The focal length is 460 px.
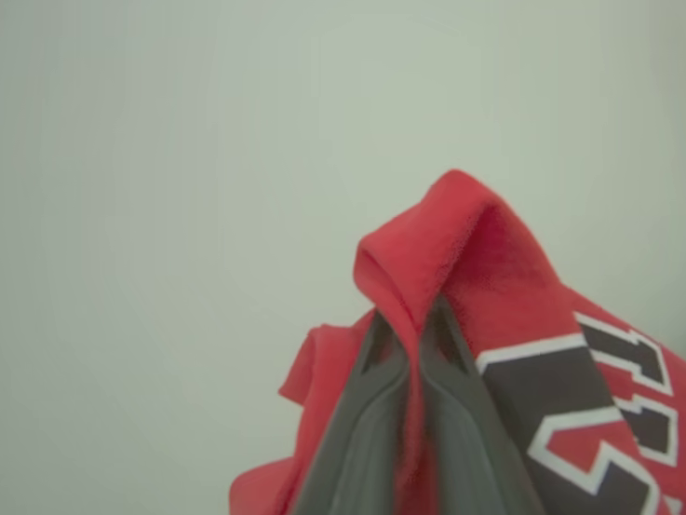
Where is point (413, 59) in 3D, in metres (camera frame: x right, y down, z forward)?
(0.110, -0.313, 0.703)

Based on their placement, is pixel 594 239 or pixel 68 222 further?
pixel 594 239

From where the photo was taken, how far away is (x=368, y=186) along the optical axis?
67.0 centimetres

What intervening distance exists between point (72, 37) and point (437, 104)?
49.1 centimetres

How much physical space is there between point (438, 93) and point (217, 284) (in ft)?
1.444

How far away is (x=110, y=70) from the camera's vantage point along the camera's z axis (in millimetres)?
599

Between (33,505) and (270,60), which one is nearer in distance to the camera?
(33,505)

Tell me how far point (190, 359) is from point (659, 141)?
36.72 inches

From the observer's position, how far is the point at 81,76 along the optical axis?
0.591m

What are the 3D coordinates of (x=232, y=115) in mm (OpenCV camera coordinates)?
(-146, -188, 630)

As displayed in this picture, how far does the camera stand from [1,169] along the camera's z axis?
1.847 feet

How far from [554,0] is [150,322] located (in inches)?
33.93

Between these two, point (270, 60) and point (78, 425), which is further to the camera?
point (270, 60)

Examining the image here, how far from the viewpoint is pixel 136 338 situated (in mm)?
579

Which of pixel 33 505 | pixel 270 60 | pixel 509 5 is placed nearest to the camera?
pixel 33 505

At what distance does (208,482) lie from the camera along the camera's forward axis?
0.581m

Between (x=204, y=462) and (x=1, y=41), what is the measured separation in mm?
551

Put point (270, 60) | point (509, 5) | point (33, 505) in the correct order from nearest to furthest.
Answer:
1. point (33, 505)
2. point (270, 60)
3. point (509, 5)

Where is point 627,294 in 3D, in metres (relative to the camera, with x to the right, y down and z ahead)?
(0.528, 0.073, 0.780)

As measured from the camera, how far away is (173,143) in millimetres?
612

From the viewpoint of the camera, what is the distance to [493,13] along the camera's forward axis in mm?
747

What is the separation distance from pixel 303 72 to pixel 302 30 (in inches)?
2.45

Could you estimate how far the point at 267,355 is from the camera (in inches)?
24.19
